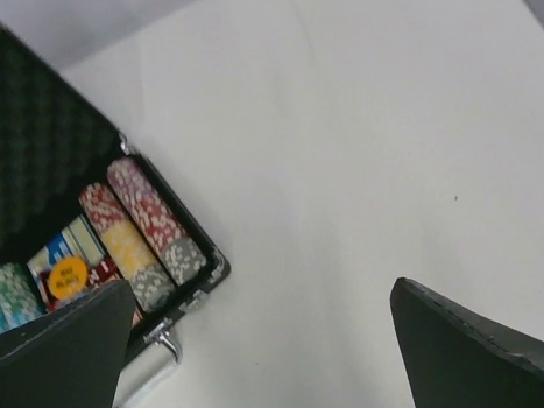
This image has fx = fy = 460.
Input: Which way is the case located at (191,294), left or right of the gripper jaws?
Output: I'd say left.
